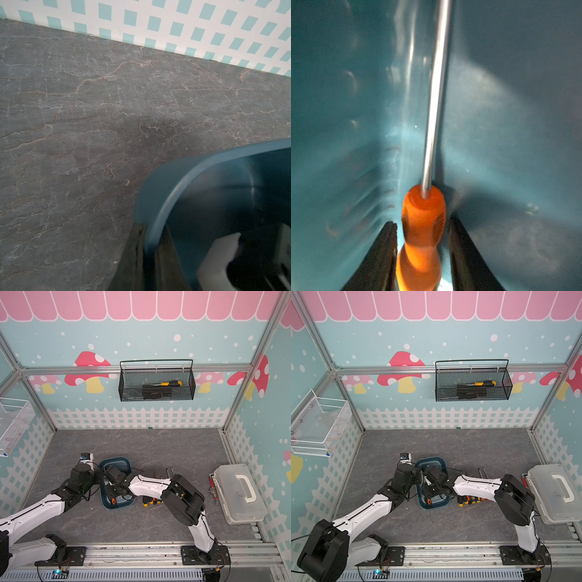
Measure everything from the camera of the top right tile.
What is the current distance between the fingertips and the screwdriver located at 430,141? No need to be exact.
5cm
